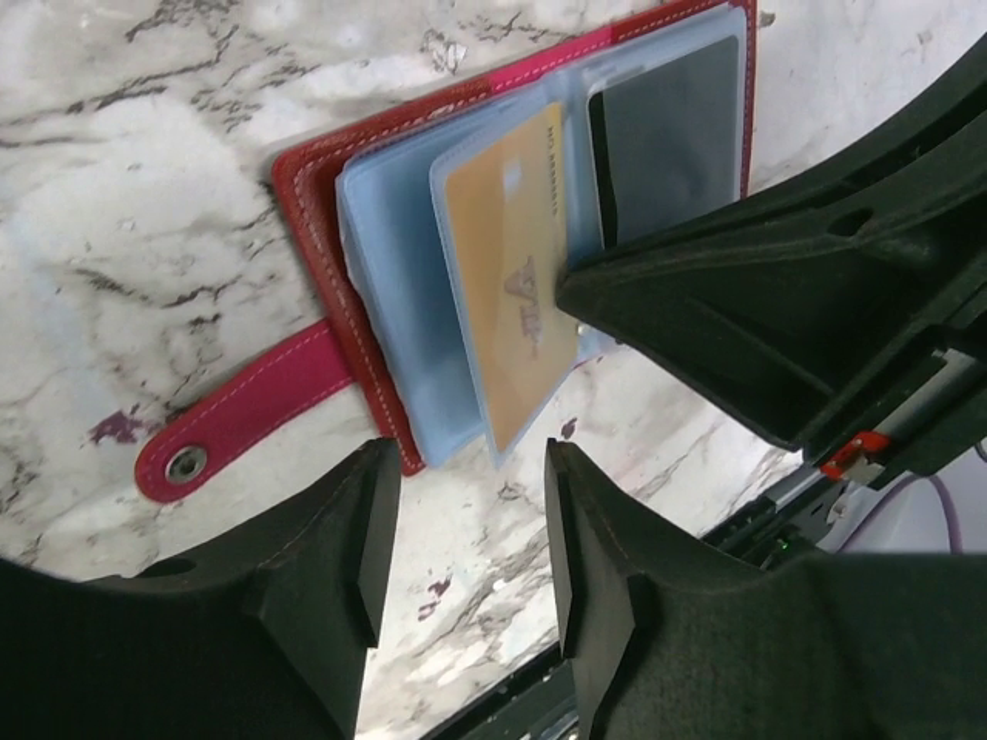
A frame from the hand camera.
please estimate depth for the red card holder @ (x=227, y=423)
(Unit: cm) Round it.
I'd say 15cm.
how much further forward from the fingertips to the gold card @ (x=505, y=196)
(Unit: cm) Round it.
About 5cm, forward only.
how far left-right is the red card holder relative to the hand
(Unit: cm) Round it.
Close to 6cm left.
